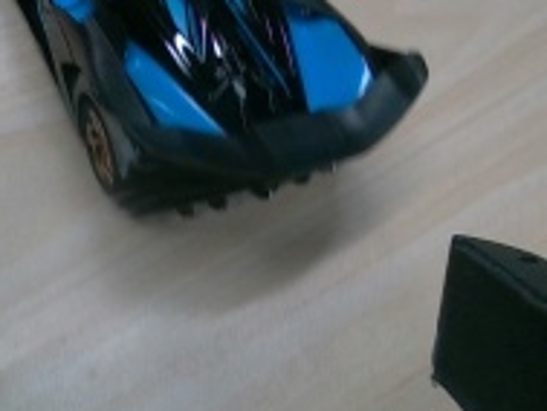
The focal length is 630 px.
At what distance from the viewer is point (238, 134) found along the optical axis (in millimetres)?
124

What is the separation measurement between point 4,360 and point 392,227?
97mm

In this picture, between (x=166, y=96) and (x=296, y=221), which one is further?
(x=296, y=221)

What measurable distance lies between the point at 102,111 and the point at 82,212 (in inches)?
1.05

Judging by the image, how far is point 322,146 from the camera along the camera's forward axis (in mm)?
130

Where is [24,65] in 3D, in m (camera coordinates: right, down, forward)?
(-0.065, -0.038, 0.159)

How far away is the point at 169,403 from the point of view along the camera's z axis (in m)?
0.123

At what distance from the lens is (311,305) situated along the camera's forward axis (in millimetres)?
145

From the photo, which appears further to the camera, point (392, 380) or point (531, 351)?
point (392, 380)

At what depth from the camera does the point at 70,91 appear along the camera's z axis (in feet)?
0.470

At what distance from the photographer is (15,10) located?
0.551 ft

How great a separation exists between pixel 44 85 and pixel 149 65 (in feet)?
0.147

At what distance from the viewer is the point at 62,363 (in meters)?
0.121

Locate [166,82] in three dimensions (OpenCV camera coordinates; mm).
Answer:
(-22, -25, 126)

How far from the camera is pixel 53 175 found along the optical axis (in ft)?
0.471

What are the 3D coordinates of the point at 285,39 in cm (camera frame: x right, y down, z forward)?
(0.2, -3.5, 13.6)

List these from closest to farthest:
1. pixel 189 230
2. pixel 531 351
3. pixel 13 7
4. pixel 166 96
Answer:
pixel 531 351
pixel 166 96
pixel 189 230
pixel 13 7

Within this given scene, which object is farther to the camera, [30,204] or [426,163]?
[426,163]

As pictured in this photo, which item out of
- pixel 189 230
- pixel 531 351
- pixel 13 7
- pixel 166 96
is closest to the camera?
pixel 531 351

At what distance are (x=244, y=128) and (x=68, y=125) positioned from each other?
0.174ft

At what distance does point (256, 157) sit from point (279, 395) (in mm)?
49

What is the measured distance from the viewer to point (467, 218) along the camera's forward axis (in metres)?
0.171

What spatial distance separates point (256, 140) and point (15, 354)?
0.065m
